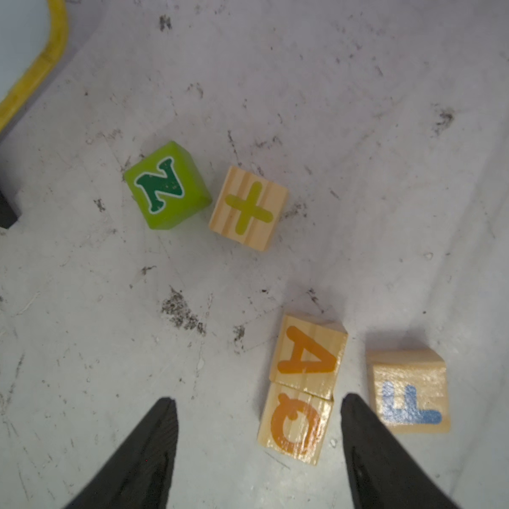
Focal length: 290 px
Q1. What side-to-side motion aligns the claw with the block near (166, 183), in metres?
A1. 0.043 left

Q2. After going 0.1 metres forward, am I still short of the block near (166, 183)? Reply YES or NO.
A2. NO

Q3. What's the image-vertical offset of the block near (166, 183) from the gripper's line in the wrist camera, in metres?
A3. 0.054 up

